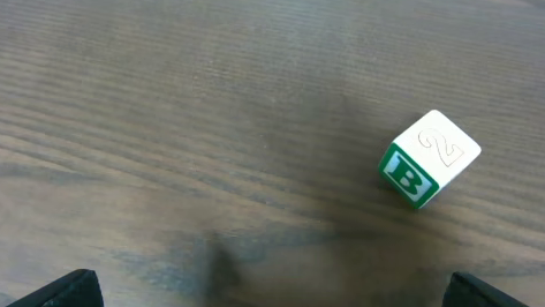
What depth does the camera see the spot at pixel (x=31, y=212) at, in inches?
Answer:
~7.3 inches
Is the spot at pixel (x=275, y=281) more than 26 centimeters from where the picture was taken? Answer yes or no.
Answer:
no
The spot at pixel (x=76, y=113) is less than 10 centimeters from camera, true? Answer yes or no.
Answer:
no
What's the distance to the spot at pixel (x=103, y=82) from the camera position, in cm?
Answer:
~22.2 centimeters
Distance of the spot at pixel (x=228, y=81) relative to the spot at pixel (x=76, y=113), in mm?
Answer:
~89 millimeters
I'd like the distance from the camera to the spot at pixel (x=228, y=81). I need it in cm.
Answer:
~22.5 centimeters
